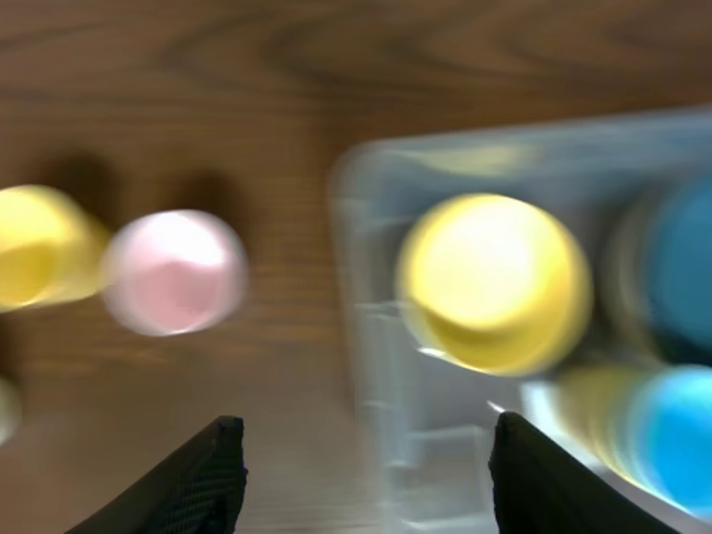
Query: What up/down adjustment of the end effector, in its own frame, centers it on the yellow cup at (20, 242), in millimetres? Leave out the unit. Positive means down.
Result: 58
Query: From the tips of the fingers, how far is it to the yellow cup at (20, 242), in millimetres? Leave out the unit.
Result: 337
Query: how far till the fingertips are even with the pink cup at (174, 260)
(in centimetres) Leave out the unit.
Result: 22.4
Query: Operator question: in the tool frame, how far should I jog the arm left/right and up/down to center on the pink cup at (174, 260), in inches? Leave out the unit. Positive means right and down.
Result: [-4.9, 2.6]
